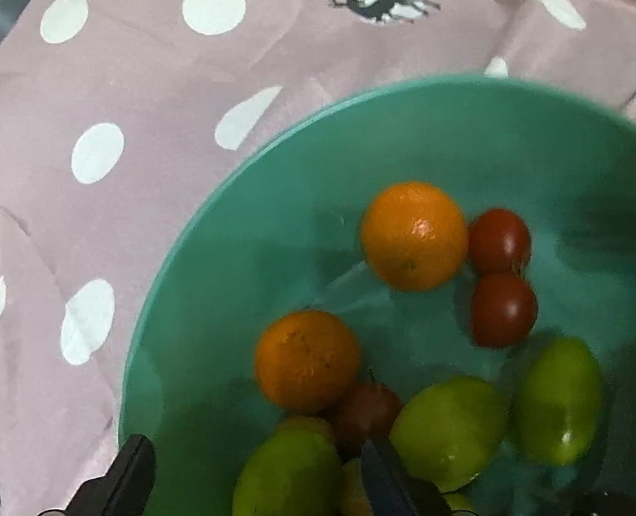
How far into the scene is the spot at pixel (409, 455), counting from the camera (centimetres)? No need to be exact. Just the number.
11

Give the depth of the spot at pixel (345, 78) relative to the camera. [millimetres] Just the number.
278

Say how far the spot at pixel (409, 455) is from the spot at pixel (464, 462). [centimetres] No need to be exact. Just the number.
2

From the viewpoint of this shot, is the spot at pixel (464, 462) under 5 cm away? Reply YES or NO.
NO

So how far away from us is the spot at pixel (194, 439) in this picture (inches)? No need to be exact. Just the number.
5

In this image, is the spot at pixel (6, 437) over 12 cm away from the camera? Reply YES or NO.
YES

